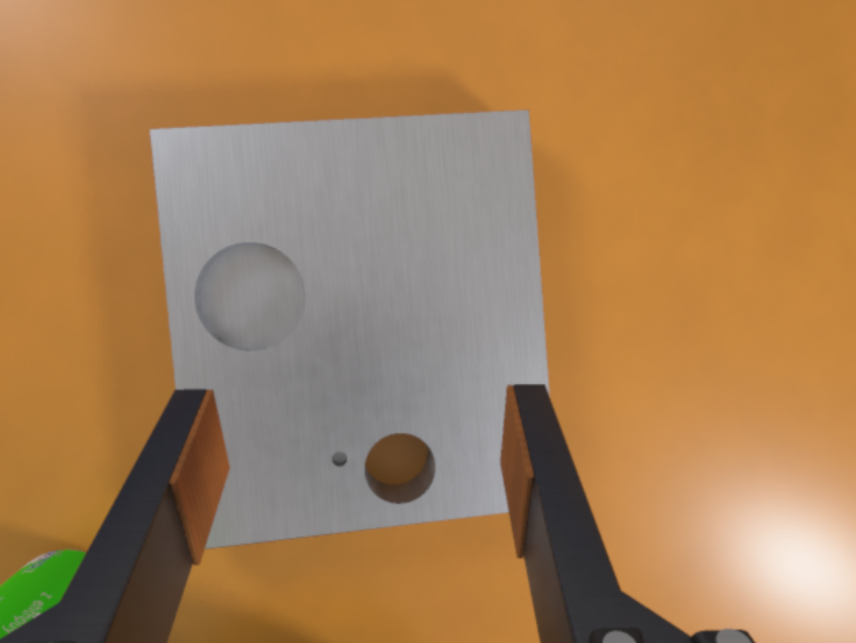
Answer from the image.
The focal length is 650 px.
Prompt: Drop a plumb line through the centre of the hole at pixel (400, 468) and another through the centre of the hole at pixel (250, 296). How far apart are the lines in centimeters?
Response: 10

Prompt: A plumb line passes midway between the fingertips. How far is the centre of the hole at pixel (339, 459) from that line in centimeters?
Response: 4

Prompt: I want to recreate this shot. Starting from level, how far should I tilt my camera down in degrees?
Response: 83

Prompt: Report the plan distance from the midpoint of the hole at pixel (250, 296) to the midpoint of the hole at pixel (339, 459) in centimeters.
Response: 8

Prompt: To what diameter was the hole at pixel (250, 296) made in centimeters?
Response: 5

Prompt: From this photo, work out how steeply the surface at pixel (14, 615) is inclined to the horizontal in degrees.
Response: 90

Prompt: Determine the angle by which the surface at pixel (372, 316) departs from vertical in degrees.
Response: 90

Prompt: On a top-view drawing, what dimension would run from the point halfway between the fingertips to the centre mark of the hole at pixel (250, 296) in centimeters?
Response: 5

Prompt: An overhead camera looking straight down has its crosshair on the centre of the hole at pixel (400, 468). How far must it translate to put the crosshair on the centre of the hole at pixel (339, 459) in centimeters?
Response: 3

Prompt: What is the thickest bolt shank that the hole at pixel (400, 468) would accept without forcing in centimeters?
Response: 3

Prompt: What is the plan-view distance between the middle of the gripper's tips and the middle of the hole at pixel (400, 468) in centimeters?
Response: 5

